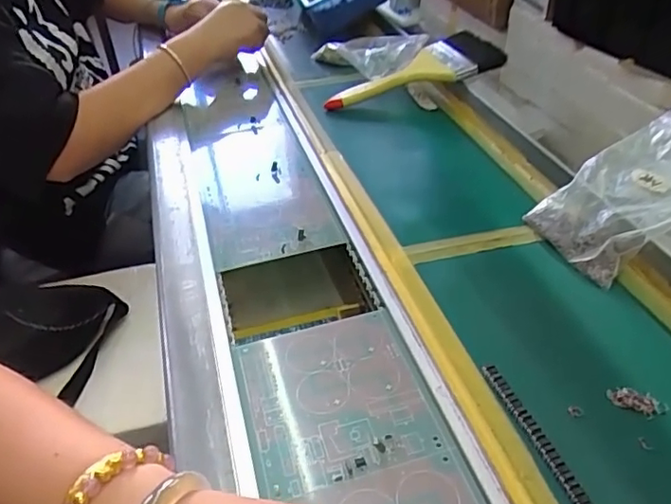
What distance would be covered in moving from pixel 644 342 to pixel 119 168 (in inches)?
33.03

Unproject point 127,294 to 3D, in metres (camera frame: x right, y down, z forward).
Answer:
(-0.282, 0.057, 0.781)

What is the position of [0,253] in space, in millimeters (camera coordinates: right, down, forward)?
(-527, 2, 905)

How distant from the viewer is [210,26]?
2.686ft

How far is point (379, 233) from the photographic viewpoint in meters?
0.505

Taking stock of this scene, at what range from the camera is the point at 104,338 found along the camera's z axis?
0.729 metres

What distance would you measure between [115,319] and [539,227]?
536 mm

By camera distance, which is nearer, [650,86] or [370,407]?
[370,407]

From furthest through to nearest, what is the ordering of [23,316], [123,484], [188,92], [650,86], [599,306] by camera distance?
[188,92], [23,316], [650,86], [599,306], [123,484]

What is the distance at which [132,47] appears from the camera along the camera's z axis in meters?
1.062

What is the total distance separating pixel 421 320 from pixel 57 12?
854 mm

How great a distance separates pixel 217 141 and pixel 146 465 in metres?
0.547

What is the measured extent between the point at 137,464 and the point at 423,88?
1.860 feet

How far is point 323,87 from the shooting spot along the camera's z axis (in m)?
0.747

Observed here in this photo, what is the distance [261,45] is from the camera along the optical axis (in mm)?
868

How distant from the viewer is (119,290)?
30.74 inches

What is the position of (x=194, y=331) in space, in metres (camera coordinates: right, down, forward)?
(-0.105, 0.059, 0.430)

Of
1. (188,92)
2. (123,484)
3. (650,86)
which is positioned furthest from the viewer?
(188,92)

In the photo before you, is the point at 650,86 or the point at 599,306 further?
the point at 650,86

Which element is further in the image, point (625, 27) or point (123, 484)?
point (625, 27)

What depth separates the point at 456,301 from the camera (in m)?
0.452

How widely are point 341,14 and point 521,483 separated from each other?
76.8 cm

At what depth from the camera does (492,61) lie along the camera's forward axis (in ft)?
2.209
